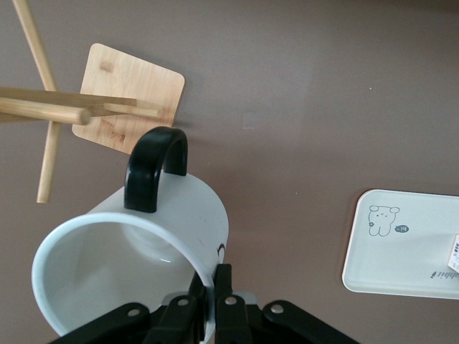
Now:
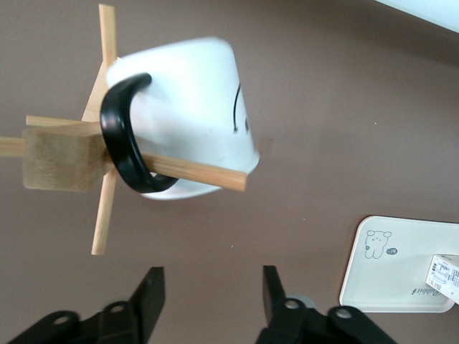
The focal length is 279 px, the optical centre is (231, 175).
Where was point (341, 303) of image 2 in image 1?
[344, 282]
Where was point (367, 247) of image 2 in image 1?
[371, 224]
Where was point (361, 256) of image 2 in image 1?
[365, 234]
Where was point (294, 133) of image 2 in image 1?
[277, 104]
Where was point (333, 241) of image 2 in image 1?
[331, 217]
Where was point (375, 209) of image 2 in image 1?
[377, 182]
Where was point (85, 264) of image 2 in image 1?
hidden
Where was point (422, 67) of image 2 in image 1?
[425, 18]
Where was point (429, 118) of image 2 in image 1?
[439, 77]
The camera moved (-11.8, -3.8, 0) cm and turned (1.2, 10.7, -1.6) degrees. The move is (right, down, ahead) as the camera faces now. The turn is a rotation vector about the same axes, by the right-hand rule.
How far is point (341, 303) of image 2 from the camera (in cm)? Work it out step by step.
Match in image 1: (344, 282)
Lens distortion: small
With the camera's turn undone = (344, 282) rotated by (-1.2, -10.7, 1.6) degrees = (285, 285)
Parallax in x = 285 - 341 = -56 px
Pixels from centre = 285 - 231 = 54 px
Depth = (focal length * move right - pixels from centre * move ahead) / parallax = (279 * (-11.8) - 54 * 0) / (-56) = (-3292.2 - 0) / (-56) = -3292.2 / (-56) = 58.8 cm
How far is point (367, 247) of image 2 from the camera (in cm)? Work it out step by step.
Match in image 1: (371, 224)
Lens distortion: small
With the camera's turn undone = (371, 224) rotated by (-1.2, -10.7, 1.6) degrees = (310, 229)
Parallax in x = 310 - 367 = -57 px
Pixels from centre = 310 - 231 = 79 px
Depth = (focal length * move right - pixels from centre * move ahead) / parallax = (279 * (-11.8) - 79 * 0) / (-57) = (-3292.2 - 0) / (-57) = -3292.2 / (-57) = 57.8 cm
